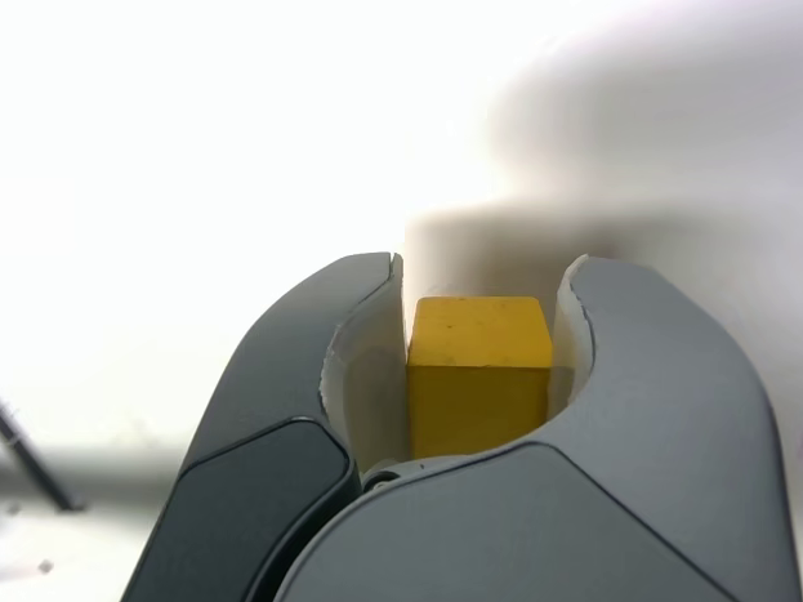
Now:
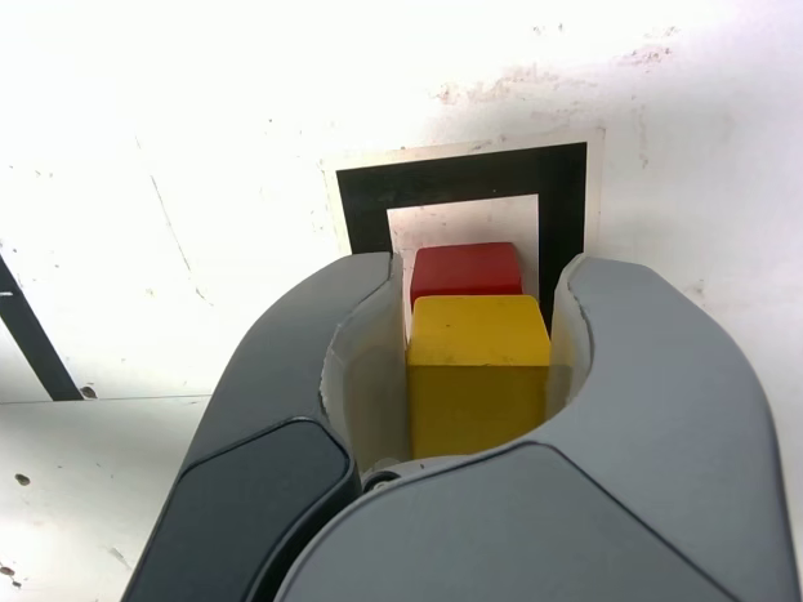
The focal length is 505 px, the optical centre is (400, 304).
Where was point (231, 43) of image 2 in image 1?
[138, 284]
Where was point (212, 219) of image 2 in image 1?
[149, 395]
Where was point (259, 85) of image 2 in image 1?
[163, 310]
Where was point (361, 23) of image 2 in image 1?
[226, 271]
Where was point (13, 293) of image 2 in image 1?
[19, 440]
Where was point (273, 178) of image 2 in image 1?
[187, 369]
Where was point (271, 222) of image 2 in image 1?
[191, 397]
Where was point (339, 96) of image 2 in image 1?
[221, 316]
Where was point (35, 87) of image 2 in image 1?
[13, 311]
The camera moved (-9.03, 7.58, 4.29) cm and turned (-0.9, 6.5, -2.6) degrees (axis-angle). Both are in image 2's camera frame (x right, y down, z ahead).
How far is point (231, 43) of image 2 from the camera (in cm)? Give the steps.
Same point in image 1: (138, 284)
Lens distortion: small
With the camera's turn undone = (138, 284) rotated by (0.9, -6.5, 2.6) degrees = (62, 260)
Parallax in y = 260 − 43 = 217 px
Pixels from centre = 260 − 304 = -44 px
Depth = (focal length × move down − pixels from centre × move ahead) ÷ parallax = (505 × 7.58 − (-44) × 4.29) ÷ 217 = (3827.9 − (-188.76)) ÷ 217 = 4016.66 ÷ 217 = 18.5 cm
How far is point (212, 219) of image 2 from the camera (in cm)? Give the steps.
Same point in image 1: (149, 395)
Lens distortion: small
With the camera's turn undone = (149, 395) rotated by (0.9, -6.5, 2.6) degrees = (70, 379)
Parallax in y = 379 − 219 = 160 px
Pixels from centre = 379 − 304 = 75 px
Depth = (focal length × move down − pixels from centre × move ahead) ÷ parallax = (505 × 7.58 − 75 × 4.29) ÷ 160 = (3827.9 − 321.75) ÷ 160 = 3506.15 ÷ 160 = 21.9 cm
